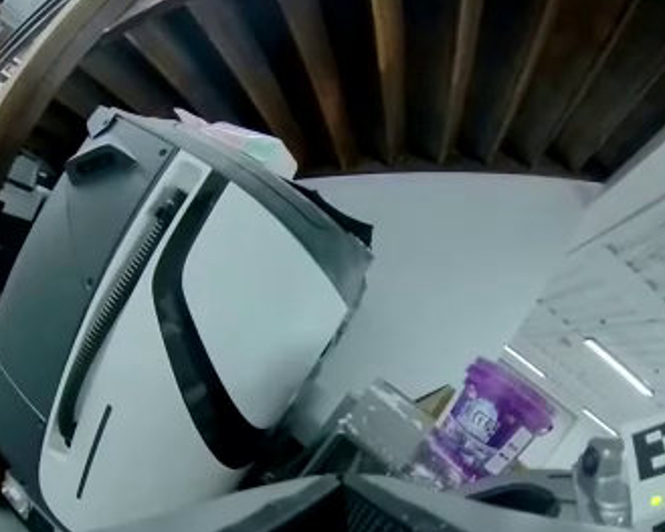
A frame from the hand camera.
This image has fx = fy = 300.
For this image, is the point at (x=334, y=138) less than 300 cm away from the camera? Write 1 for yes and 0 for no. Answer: 1
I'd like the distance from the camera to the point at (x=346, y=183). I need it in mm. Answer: 1867
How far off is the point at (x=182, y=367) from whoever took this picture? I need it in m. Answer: 0.426
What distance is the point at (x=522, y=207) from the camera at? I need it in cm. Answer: 166.6
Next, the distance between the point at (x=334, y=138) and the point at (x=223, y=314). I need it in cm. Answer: 135.1
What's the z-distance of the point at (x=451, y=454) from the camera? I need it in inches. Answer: 14.9
